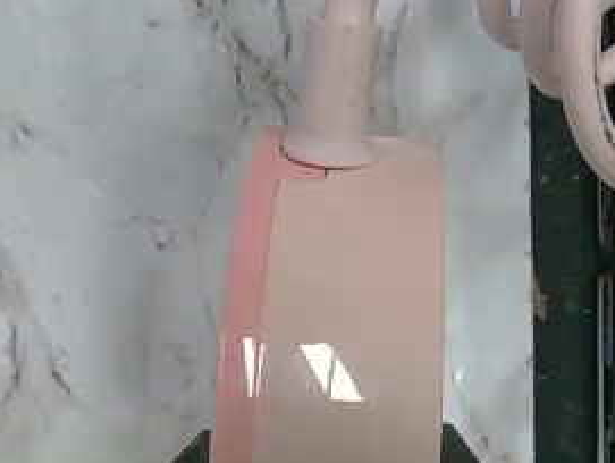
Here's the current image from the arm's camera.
> Farther one, pixel (393, 241) or pixel (486, 380)?
pixel (486, 380)
> distance camera pixel (582, 221)
Give it in meters. Round it.
0.29
> how far is it pixel (518, 110) to pixel (582, 221)
Give it in meters. Round it.
0.04
> How far into the scene is pixel (518, 110), counting from the camera in meters? Round it.
0.28
